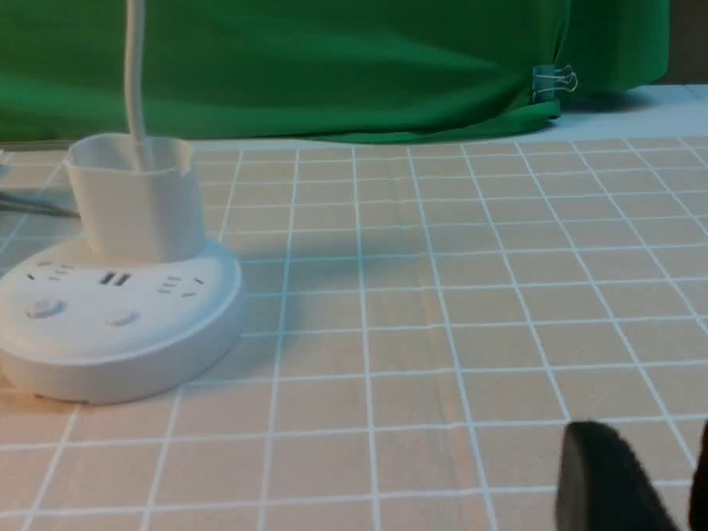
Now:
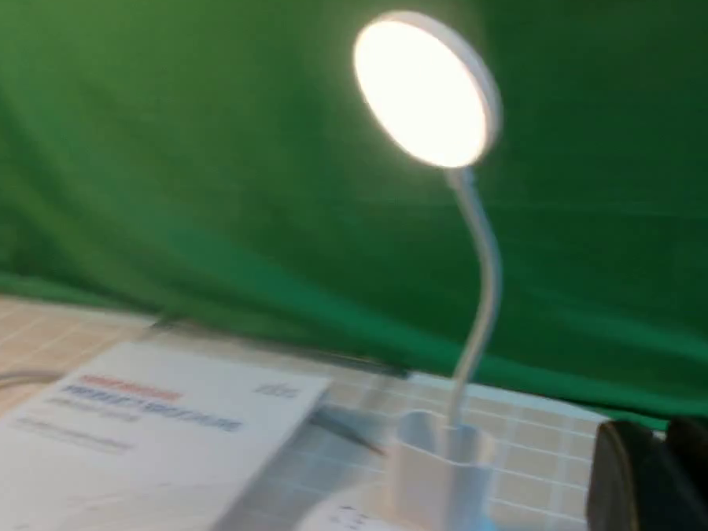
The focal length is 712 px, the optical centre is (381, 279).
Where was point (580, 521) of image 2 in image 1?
[317, 231]
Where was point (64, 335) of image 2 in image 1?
out of view
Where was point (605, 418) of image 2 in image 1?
[335, 143]
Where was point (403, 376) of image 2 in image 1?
hidden
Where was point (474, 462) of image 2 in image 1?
[173, 169]
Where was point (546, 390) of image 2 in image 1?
[271, 129]
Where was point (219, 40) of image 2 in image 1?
out of view
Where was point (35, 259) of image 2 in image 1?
out of view
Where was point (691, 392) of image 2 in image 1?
[411, 99]
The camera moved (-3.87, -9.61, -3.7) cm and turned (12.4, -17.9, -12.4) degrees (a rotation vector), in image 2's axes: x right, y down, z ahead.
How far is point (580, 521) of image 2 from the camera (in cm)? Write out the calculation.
Match in image 1: (317, 231)
Lens distortion: small
Corrected for the turn = (317, 231) rotated by (-12.4, 17.9, 12.4) degrees = (537, 398)
Parallax in y = 398 - 521 = -123 px
Pixels from centre = 398 - 279 = 119 px
Depth = (focal length * move down - pixels from centre * move ahead) / parallax = (712 * (-9.61) - 119 * (-3.7)) / (-123) = (-6842.32 - (-440.3)) / (-123) = -6402.02 / (-123) = 52.0 cm
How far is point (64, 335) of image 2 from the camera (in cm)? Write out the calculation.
Match in image 1: out of view, so can't triangulate
Depth ≈ 69.9 cm
